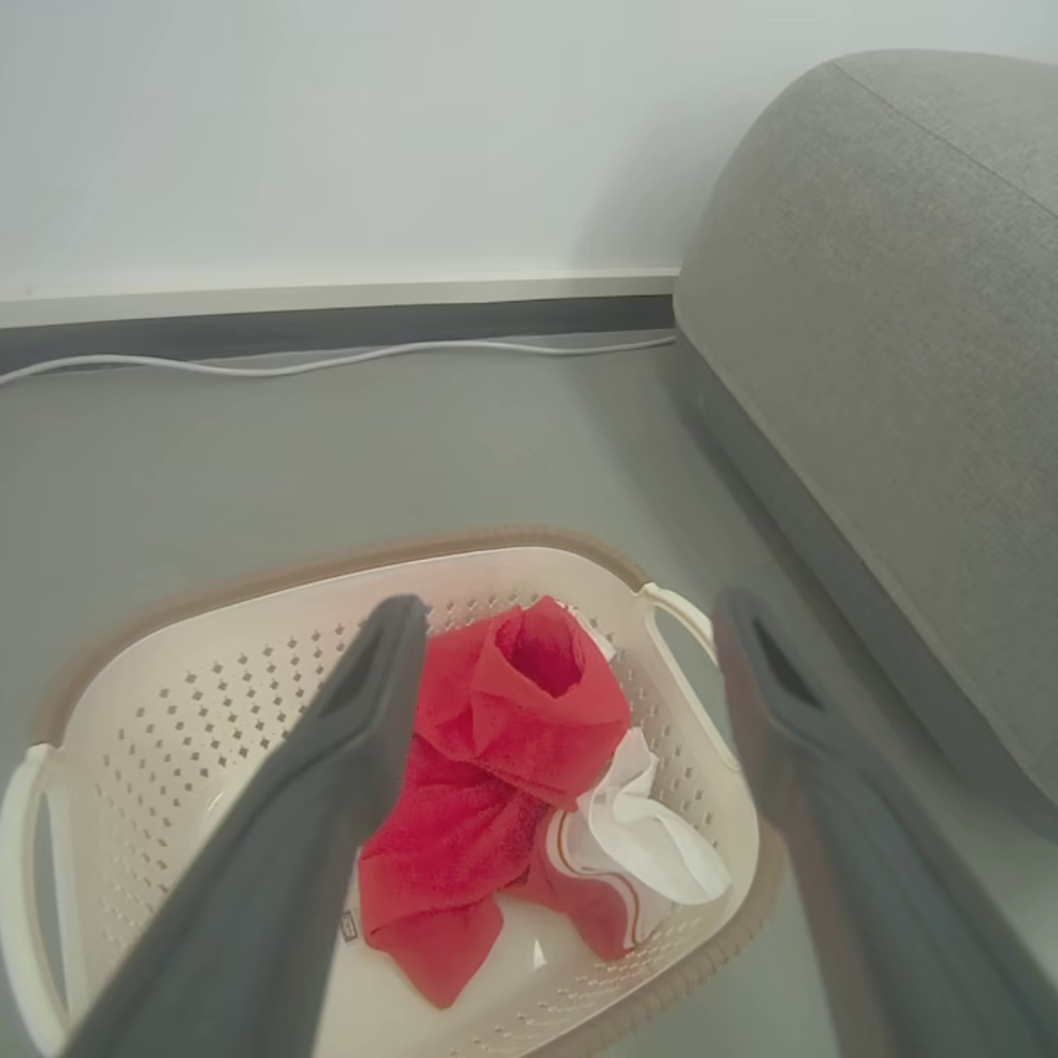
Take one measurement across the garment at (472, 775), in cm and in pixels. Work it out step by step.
Actual size ≈ 19.8 cm
Endpoints: (367, 940), (573, 618)
Size in the image = sqrt((573 - 367)^2 + (940 - 618)^2) = 382 px
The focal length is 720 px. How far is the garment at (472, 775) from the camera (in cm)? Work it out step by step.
Distance = focal length * actual size / size in the image = 720 * 19.8 / 382 = 37.3 cm
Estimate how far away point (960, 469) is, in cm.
42.6
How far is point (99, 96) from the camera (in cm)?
46.7
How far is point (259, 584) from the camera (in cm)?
33.8
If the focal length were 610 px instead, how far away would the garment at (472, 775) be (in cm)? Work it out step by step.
Distance = focal length * actual size / size in the image = 610 * 19.8 / 382 = 31.6 cm
